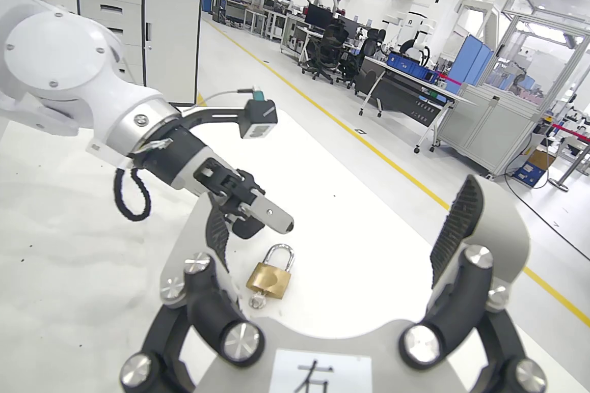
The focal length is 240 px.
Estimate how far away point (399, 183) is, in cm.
205.8
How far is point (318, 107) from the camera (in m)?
3.143
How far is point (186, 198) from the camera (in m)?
0.375
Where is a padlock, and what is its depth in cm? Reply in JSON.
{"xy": [267, 279], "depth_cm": 28.8}
